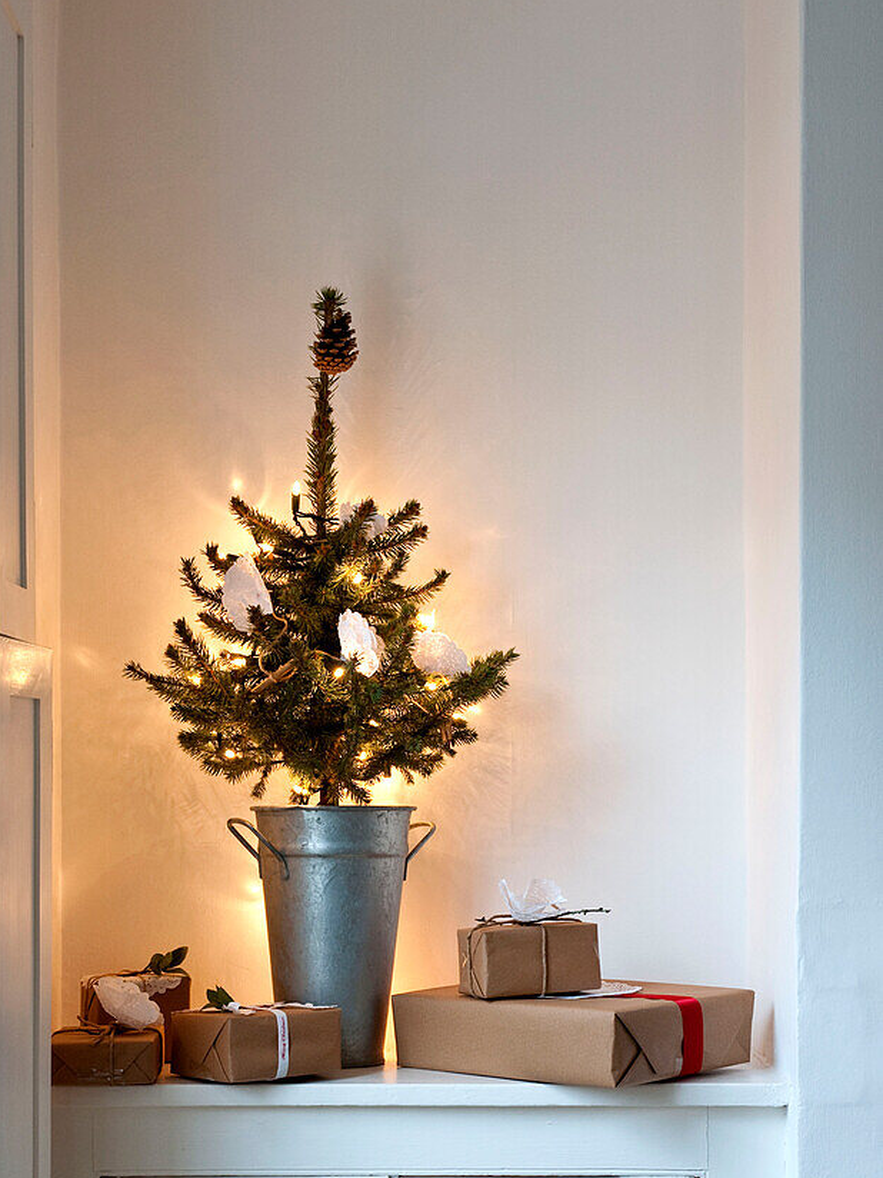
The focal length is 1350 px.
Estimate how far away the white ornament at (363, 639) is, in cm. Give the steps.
Edge pixels: (360, 613), (360, 673)
True size ~ 8.1 cm
Size in the image = 673 - 613 = 60 px
Depth = focal length * true size / size in the image = 1350 * 8.1 / 60 = 182.2 cm
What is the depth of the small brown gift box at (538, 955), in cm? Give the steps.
Edge pixels: (458, 965), (599, 957)
True size ~ 19.2 cm
Size in the image = sqrt((599 - 458)**2 + (965 - 957)**2) = 141 px
Depth = focal length * true size / size in the image = 1350 * 19.2 / 141 = 183.8 cm
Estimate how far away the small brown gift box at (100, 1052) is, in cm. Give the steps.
Edge pixels: (51, 1056), (163, 1056)
True size ~ 14.8 cm
Size in the image = 163 - 51 = 112 px
Depth = focal length * true size / size in the image = 1350 * 14.8 / 112 = 178.4 cm
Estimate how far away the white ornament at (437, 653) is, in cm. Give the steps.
Edge pixels: (411, 656), (467, 656)
True size ~ 7.7 cm
Size in the image = 467 - 411 = 56 px
Depth = focal length * true size / size in the image = 1350 * 7.7 / 56 = 185.6 cm
